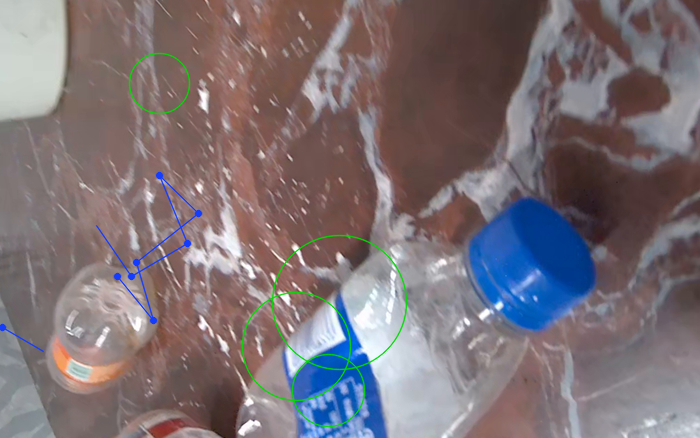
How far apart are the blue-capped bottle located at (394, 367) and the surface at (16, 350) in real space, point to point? 36.7 inches
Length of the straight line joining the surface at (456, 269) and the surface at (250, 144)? 5.4 inches
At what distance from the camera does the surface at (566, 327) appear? 5.7 inches
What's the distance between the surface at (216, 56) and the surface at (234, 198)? 2.7 inches
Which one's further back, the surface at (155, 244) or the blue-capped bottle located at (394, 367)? the surface at (155, 244)
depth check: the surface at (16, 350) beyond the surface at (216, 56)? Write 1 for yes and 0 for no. 1
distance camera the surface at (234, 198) 10.3 inches
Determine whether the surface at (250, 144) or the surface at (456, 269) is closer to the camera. the surface at (456, 269)
